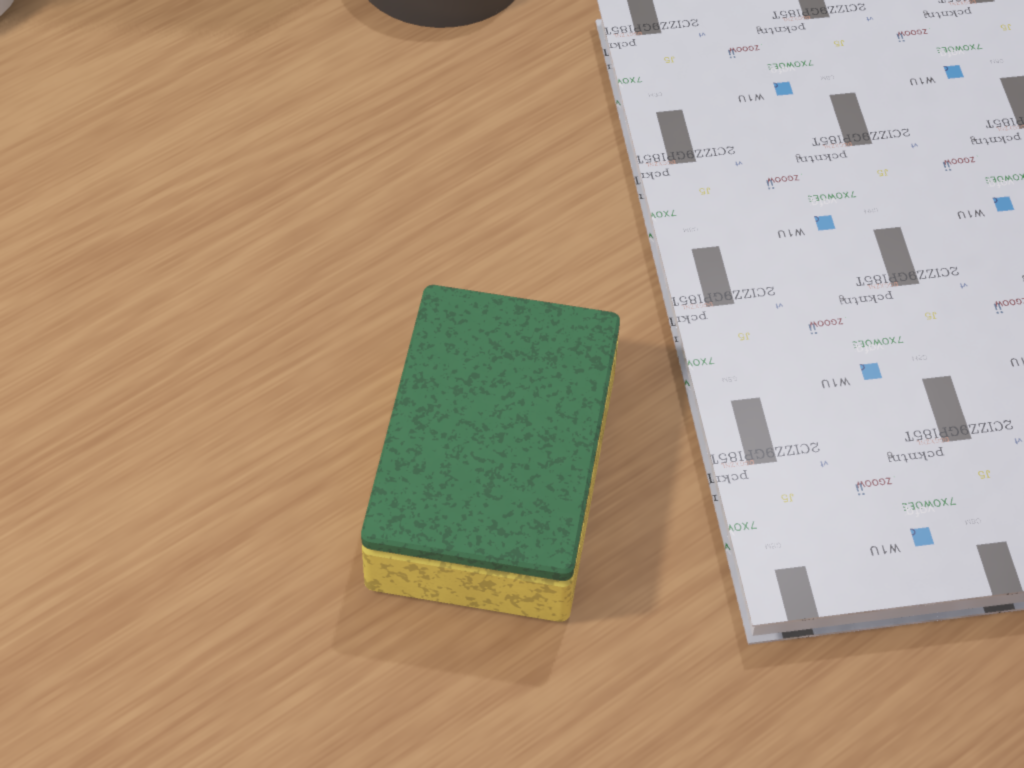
From the viewpoint of this photo, point <944, 63> is 698 millimetres away.
The sponge at <491, 453> sits 582 millimetres from the camera.
In camera coordinates, point <172, 326> has a depth of 642 millimetres.
The estimated depth of point <1017, 387> from the camera is 621 millimetres.
